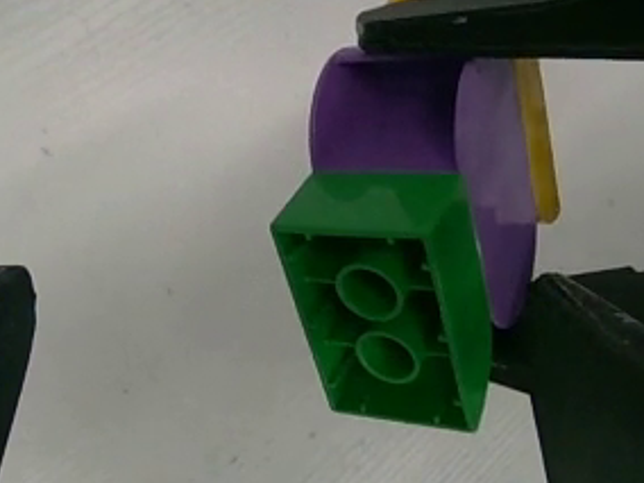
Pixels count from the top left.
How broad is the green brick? 1.4 inches
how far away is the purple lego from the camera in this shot 6.7 inches
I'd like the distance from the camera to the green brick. 6.3 inches
